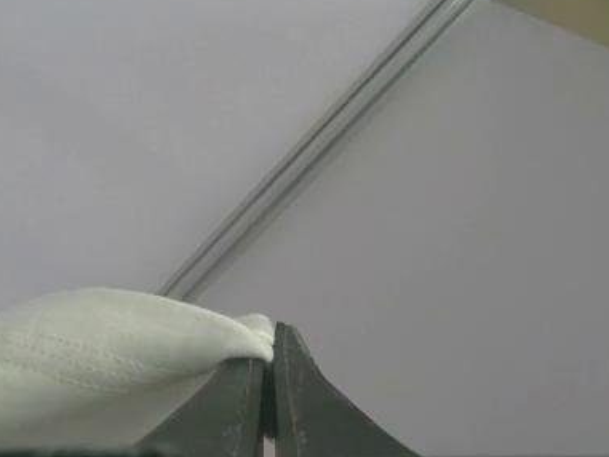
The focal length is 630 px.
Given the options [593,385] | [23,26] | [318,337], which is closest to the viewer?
[593,385]

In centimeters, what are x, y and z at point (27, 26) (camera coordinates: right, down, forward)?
(-24.1, -17.6, 54.0)

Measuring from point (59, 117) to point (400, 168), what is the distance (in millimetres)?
341

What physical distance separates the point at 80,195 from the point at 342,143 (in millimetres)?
297

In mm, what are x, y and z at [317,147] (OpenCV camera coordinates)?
(14, -91, 723)

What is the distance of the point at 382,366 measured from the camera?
1.801 feet

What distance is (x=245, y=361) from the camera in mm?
116

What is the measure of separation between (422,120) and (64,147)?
36.5 centimetres

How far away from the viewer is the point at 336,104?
72.0 cm

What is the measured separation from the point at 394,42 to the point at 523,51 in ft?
0.494

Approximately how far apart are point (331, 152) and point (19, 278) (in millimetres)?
376

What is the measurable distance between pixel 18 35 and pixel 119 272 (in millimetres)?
286

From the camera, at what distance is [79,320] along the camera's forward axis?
0.152 metres

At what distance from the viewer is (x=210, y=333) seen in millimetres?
142

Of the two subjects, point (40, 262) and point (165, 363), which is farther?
point (40, 262)

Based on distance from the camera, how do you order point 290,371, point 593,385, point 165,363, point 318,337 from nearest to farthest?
point 290,371, point 165,363, point 593,385, point 318,337

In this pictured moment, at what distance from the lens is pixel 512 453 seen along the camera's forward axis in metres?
0.439

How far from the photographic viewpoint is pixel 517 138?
22.42 inches

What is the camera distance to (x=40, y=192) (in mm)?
625

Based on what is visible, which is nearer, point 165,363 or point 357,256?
point 165,363

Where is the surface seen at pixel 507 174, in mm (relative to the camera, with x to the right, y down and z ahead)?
(177, -46, 559)

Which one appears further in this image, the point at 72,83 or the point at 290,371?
the point at 72,83

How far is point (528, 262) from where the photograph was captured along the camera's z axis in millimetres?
504
